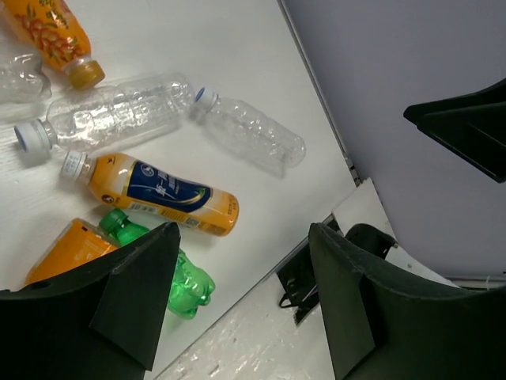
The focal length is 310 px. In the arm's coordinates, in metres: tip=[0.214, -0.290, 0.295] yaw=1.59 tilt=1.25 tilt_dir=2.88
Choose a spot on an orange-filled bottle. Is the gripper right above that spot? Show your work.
Orange-filled bottle: at (43, 23)
Spot straight below the gripper: (100, 257)
Offset right in the image ≈ -0.096 m
Offset up in the image ≈ 0.234 m
Image right, in the arm's axes = (cos(yaw), sin(yaw)) = (cos(1.59), sin(1.59)) = (-0.019, 1.000)
Image up, in the arm's axes = (-sin(yaw), cos(yaw)) = (-1.000, -0.019)
Move = offset right × image right + offset up × image up = -0.096 × (-0.019, 1.000) + 0.234 × (-1.000, -0.019) = (-0.232, -0.100) m
Goal = tip + move = (0.214, -0.290) + (-0.232, -0.100) = (-0.018, -0.390) m
Distance to move = √((-0.232)² + (-0.100)²) = 0.253 m
Lined up (within 0.02 m)? 0.253 ≥ 0.02, so no
